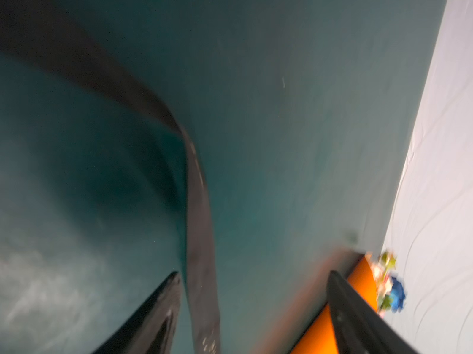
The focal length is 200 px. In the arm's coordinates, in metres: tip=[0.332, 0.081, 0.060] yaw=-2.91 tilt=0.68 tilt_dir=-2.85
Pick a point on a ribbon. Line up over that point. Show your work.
Ribbon: pixel (199, 215)
Where the gripper would land: (202, 230)
Error right in the image ≈ -0.001 m
Error up in the image ≈ 0.012 m
Image right, in the arm's axes = (cos(yaw), sin(yaw)) = (cos(-2.91), sin(-2.91)) = (-0.973, -0.230)
Image up, in the arm's axes = (-sin(yaw), cos(yaw)) = (0.230, -0.973)
Move = error right · image right + error up · image up = -0.001 · (-0.973, -0.230) + 0.012 · (0.230, -0.973) = (0.004, -0.011) m
New position = tip + move = (0.332, 0.081) + (0.004, -0.011) = (0.336, 0.070) m
Length of the move = √(0.004² + (-0.011)²) = 0.012 m
Lined up before the move (within 0.02 m)? 0.012 < 0.02, so yes
